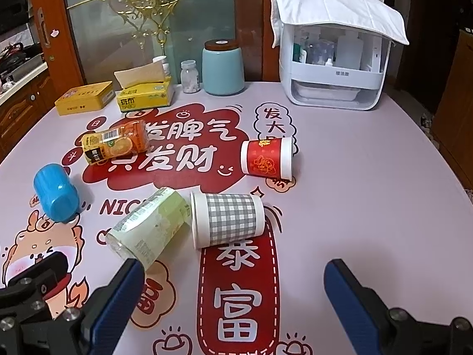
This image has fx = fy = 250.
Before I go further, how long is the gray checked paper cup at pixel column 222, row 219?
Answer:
8.4 cm
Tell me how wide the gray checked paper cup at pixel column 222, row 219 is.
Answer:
5.6 cm
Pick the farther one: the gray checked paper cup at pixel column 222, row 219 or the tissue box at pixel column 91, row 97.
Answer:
The tissue box
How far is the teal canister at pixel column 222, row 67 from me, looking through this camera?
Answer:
56.6 cm
